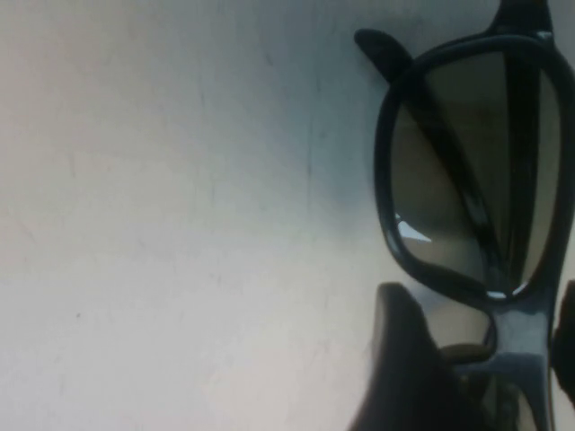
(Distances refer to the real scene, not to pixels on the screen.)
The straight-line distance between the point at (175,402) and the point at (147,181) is 0.067 meters.
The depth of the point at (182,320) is 0.153 meters.
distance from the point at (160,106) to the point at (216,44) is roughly 0.021 meters
